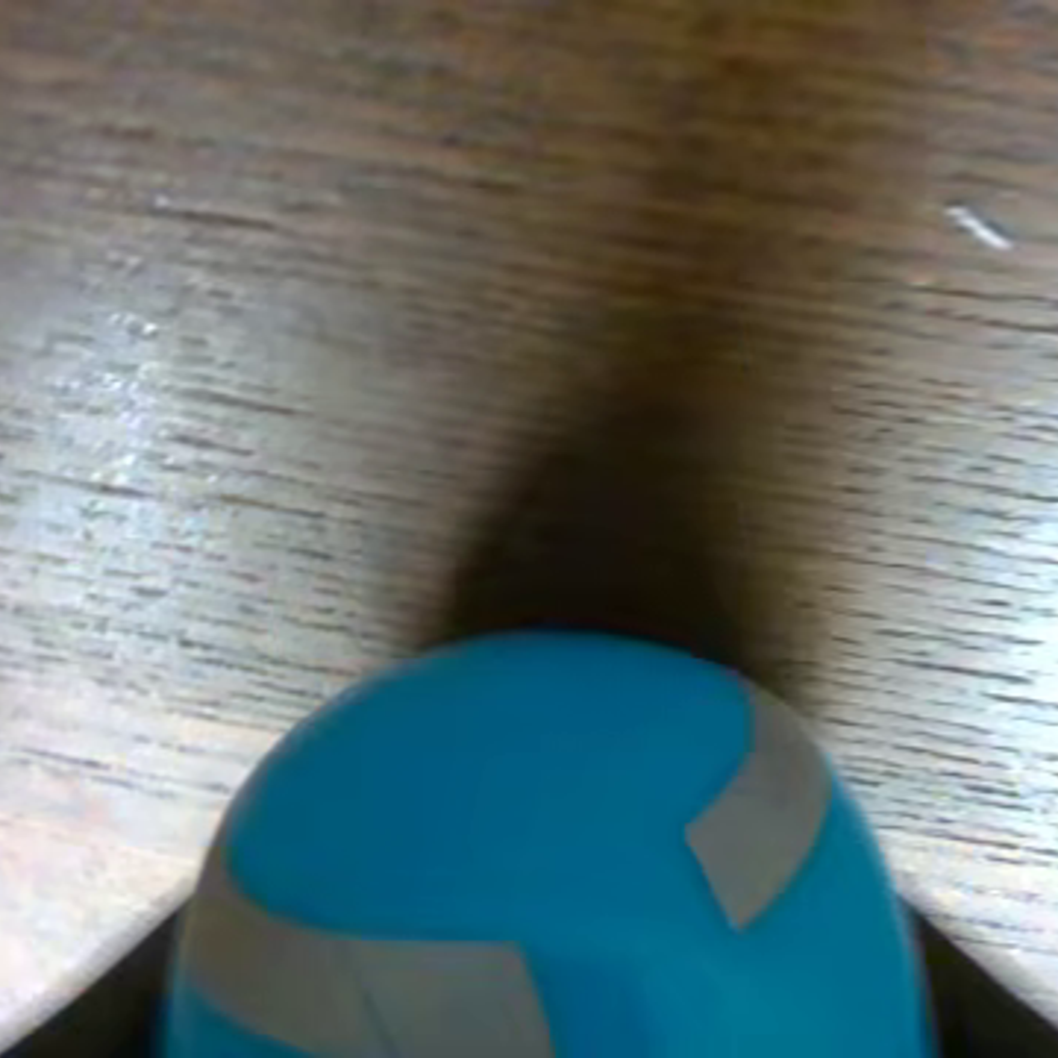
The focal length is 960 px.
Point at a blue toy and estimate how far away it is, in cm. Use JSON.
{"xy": [545, 865], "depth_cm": 6.1}
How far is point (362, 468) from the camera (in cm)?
8.0
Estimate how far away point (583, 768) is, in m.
0.066
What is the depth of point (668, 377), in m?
0.069
